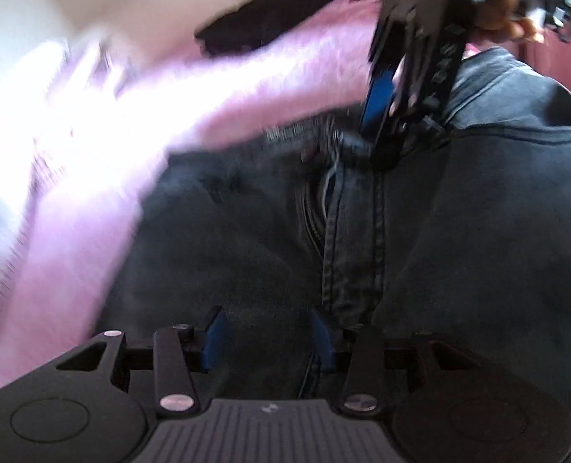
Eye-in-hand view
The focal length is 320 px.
Question: Please tell me whether the spot at pixel (329,342) or the spot at pixel (92,382) is farther from the camera.
Answer: spot at pixel (329,342)

Question: I want the one farther from the camera, the spot at pixel (304,422) or the spot at pixel (339,344).
Answer: spot at pixel (339,344)

Question: What is the Euclidean distance between the spot at pixel (329,342) and the spot at pixel (304,422)? In centimetres, please.
Answer: 4.7

Question: Calculate the distance from the spot at pixel (76,427) to the spot at pixel (92,382). In centimetres, please.
Answer: 1.7

